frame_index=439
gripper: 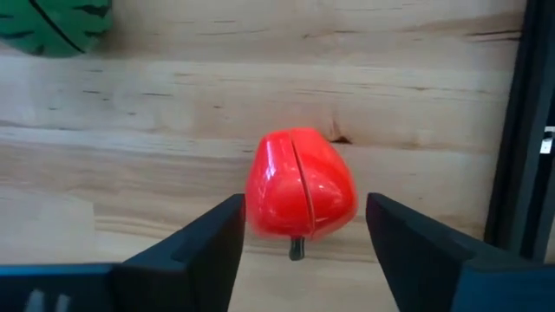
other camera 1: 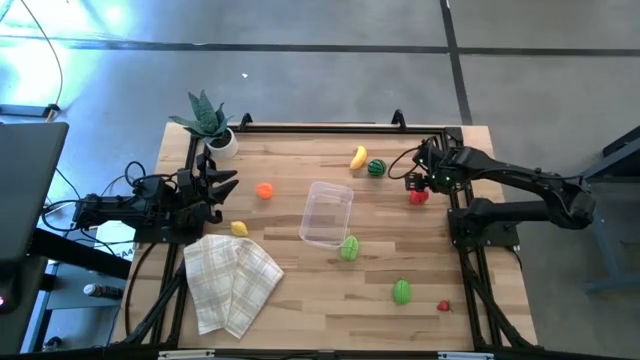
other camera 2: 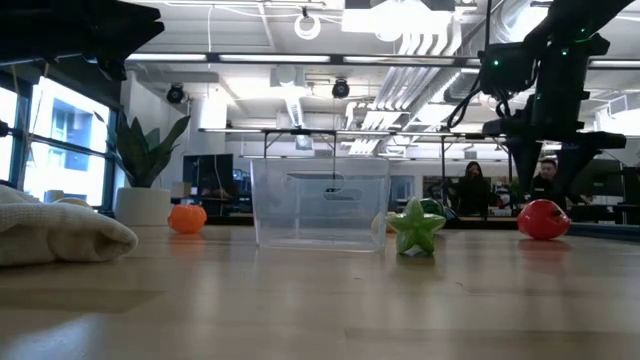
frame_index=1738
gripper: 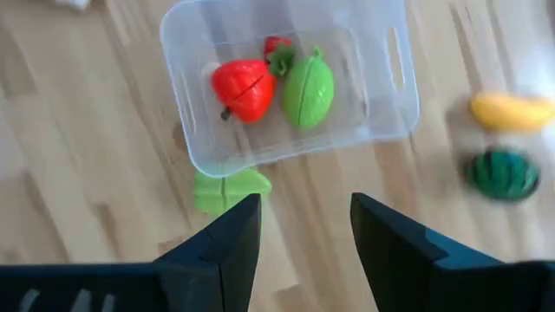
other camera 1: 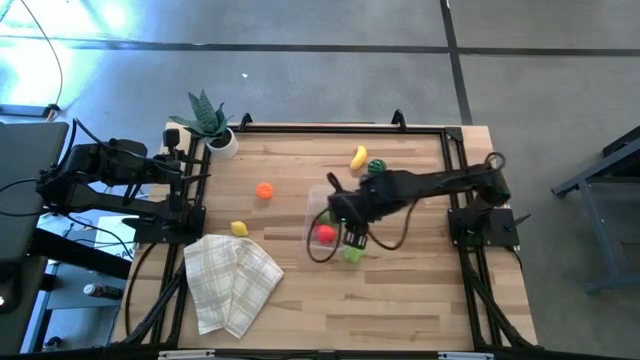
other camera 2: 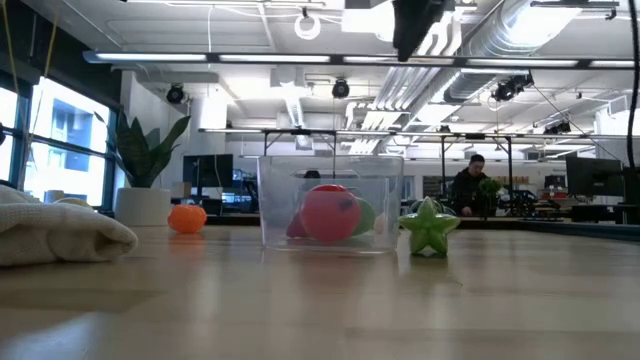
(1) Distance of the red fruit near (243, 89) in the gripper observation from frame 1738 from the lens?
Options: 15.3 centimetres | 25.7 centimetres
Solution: 25.7 centimetres
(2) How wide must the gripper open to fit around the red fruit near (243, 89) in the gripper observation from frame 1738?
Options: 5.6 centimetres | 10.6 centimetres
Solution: 5.6 centimetres
